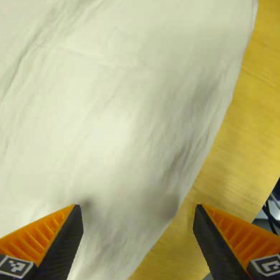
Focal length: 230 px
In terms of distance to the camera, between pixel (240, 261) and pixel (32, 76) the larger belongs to pixel (32, 76).
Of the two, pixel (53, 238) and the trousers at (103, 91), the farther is the trousers at (103, 91).
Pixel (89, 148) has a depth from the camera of 175 mm.
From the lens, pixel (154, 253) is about 154 mm away.
